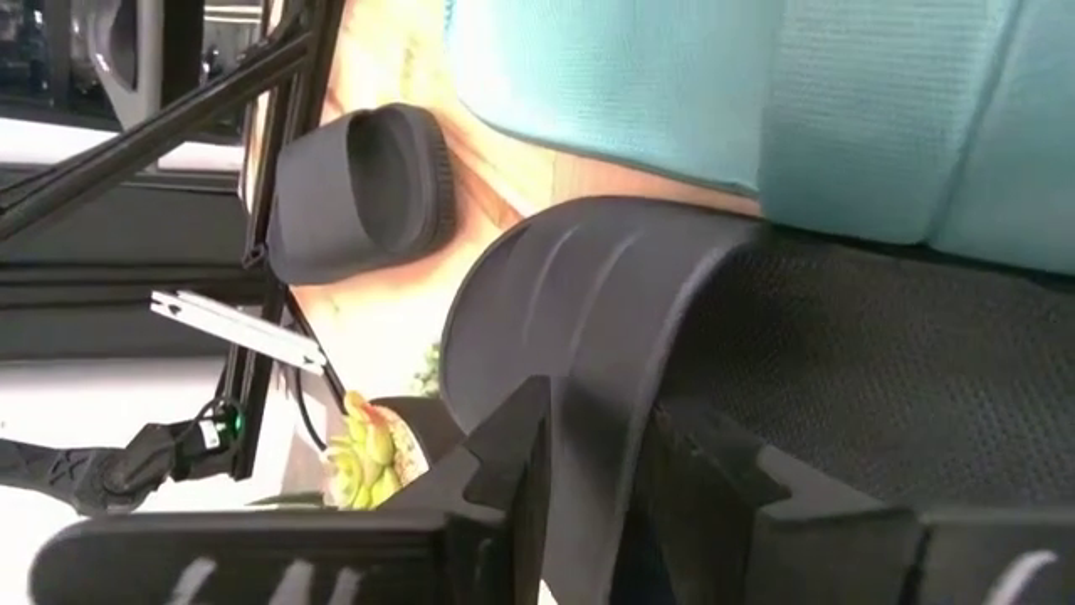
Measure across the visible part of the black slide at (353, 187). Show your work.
Physical span: about 9.0 cm
Edges: (336, 120), (374, 267)
Span in the image = sqrt((374 - 336)^2 + (267 - 120)^2) = 152 px
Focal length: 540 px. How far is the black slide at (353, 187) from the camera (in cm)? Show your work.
Distance from the camera = focal length * physical span / span in the image = 540 * 9.0 / 152 = 32.0 cm
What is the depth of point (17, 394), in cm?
237.0
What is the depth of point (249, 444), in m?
0.626
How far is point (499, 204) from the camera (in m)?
0.290
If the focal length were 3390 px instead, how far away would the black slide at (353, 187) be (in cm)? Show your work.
Distance from the camera = focal length * physical span / span in the image = 3390 * 9.0 / 152 = 200.7 cm
